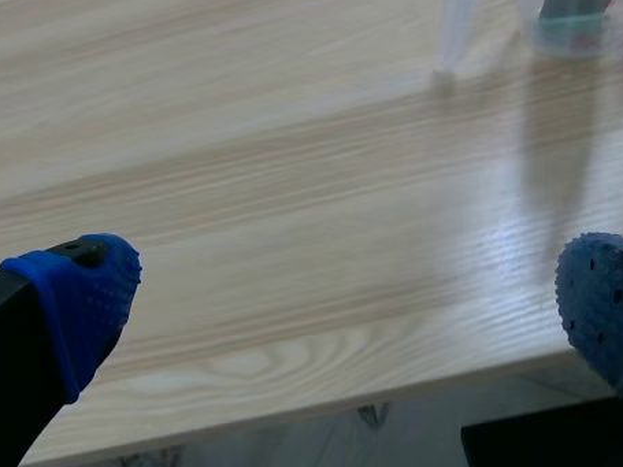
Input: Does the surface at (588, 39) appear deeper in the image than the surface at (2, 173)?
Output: No.
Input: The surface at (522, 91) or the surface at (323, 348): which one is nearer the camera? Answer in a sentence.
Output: Looking at the surface at (522, 91) and the surface at (323, 348), the camera sits closer to the surface at (323, 348).
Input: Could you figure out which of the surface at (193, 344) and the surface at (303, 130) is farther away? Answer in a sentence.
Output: For the surface at (193, 344) versus the surface at (303, 130), the deeper object is the surface at (303, 130).
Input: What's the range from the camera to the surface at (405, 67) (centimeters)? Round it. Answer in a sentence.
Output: The z-distance from the camera to the surface at (405, 67) is 39 cm.
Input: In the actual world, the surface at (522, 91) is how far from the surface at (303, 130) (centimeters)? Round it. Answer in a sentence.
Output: Measured in 3D, the distance from the surface at (522, 91) to the surface at (303, 130) is 15 cm.
